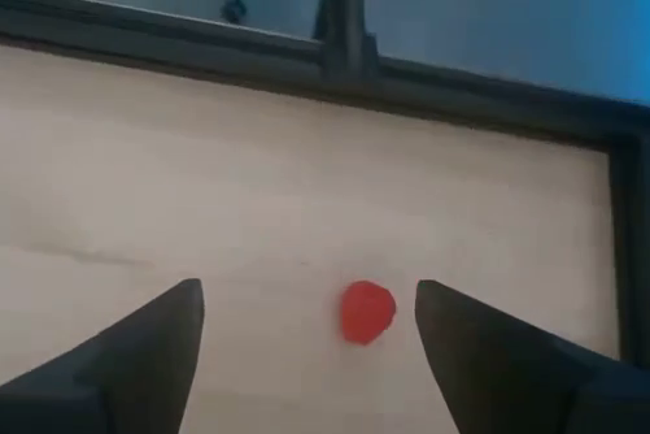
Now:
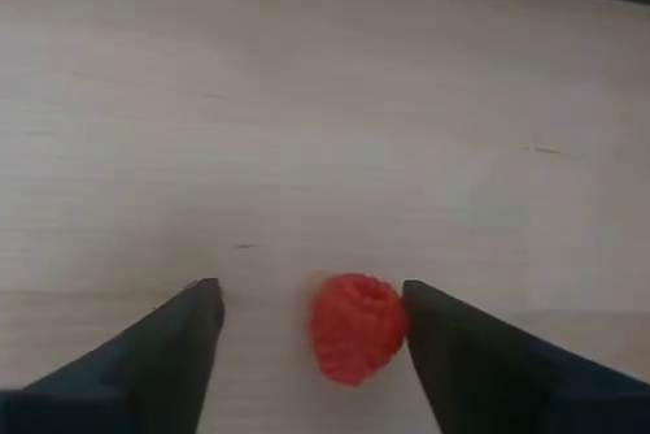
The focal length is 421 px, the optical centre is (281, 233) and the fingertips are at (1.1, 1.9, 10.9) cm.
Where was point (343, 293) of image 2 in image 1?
[359, 291]
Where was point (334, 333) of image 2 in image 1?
[352, 313]
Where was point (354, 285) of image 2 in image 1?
[366, 287]
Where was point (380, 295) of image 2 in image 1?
[381, 294]
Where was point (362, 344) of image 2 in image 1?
[370, 321]
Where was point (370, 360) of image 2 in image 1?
[375, 330]
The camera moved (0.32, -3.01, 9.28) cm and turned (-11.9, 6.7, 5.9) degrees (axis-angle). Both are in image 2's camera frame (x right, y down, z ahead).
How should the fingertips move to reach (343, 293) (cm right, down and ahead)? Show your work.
In image 1: (359, 291)
Lens distortion: small
With the camera's turn undone = (359, 291) rotated by (11.9, -6.7, -5.9) degrees = (310, 197)
Disparity in y = 197 − 293 = -96 px
Pixels from centre = 197 − 233 = -36 px
Depth = (focal length × move down − pixels from centre × move ahead) ÷ disparity = (421 × (-3.01) − (-36) × 9.28) ÷ (-96) = (-1267.21 − (-334.08)) ÷ (-96) = -933.13 ÷ (-96) = 9.7 cm
Right of the camera = (x − centre x) × depth ÷ focal length = (343 − 281) × 9.7 ÷ 421 = 1.4 cm
Down from the camera = (y − centre y) × depth ÷ focal length = (293 − 233) × 9.7 ÷ 421 = 1.4 cm
Offset = (right, down, depth) − fingertips = (1.4, 1.4, 9.7) − (1.1, 1.9, 10.9) = (0.3, -0.5, -1.2) cm
Is that point where the fingertips would close? yes
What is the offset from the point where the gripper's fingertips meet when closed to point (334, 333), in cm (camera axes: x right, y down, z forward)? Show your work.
In image 1: (352, 313)
Lens distortion: small
With the camera's turn undone = (352, 313) rotated by (11.9, -6.7, -5.9) degrees = (304, 219)
Disparity in y = 219 − 333 = -114 px
Pixels from centre = 219 − 233 = -14 px
Depth = (focal length × move down − pixels from centre × move ahead) ÷ disparity = (421 × (-3.01) − (-14) × 9.28) ÷ (-114) = (-1267.21 − (-129.92)) ÷ (-114) = -1137.29 ÷ (-114) = 10.0 cm
Right of the camera = (x − centre x) × depth ÷ focal length = (334 − 281) × 10.0 ÷ 421 = 1.3 cm
Down from the camera = (y − centre y) × depth ÷ focal length = (333 − 233) × 10.0 ÷ 421 = 2.4 cm
Offset = (right, down, depth) − fingertips = (1.3, 2.4, 10.0) − (1.1, 1.9, 10.9) = (0.2, 0.5, -0.9) cm
Is that point where the fingertips would close? yes
